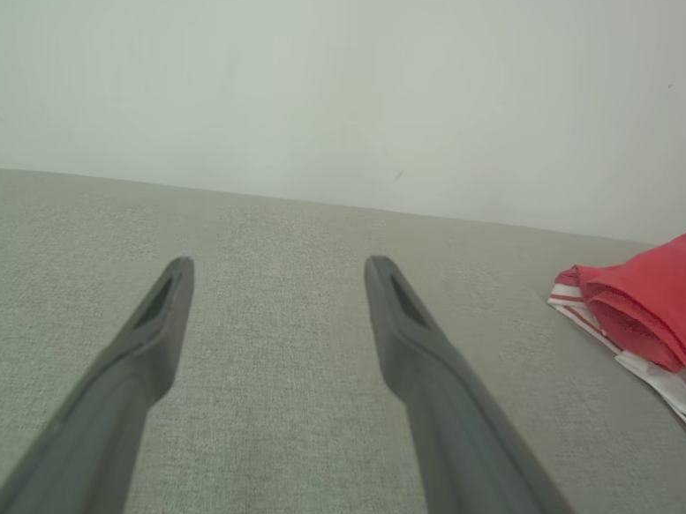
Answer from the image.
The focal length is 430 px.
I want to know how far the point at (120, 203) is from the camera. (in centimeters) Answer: The camera is 39 cm from the point at (120, 203).
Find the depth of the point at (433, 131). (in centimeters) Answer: It's 68 cm away.
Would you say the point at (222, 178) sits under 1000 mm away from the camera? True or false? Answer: True
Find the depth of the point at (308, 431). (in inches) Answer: 9 in from the camera.
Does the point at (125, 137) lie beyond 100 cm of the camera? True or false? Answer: False
